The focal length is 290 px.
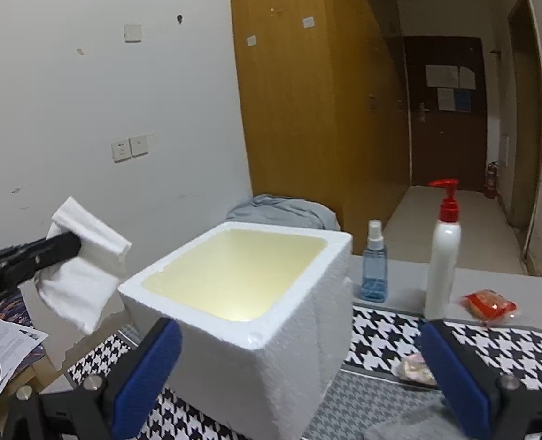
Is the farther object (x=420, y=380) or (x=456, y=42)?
(x=456, y=42)

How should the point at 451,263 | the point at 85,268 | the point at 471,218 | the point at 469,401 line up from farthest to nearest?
1. the point at 471,218
2. the point at 451,263
3. the point at 85,268
4. the point at 469,401

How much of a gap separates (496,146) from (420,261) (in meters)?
2.332

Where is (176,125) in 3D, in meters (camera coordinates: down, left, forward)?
(-0.456, 0.459, 1.284)

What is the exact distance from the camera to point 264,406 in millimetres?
180

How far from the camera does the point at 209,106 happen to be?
1.432m

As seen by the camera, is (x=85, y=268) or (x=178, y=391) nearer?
(x=85, y=268)

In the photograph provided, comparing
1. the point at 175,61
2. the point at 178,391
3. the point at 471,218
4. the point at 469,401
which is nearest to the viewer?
the point at 469,401

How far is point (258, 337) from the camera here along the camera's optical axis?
0.164 metres

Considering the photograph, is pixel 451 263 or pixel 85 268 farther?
pixel 451 263

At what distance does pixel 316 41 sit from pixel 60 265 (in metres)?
1.466

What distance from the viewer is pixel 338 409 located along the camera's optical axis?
0.830ft

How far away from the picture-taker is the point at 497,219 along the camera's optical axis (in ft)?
7.312

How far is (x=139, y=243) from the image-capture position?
1189 millimetres

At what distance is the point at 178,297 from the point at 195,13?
1.535m

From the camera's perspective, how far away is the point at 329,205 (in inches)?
60.95

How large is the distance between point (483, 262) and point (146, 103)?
7.554 feet

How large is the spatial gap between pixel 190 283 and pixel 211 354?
0.455ft

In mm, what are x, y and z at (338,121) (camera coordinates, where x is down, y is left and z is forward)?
(-510, -337, 1382)

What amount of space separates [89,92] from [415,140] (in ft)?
11.920

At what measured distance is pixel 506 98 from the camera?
2.096 m

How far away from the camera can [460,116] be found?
288.4 cm

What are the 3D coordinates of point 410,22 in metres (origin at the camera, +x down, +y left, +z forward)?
(-2.642, -1.714, 2.770)
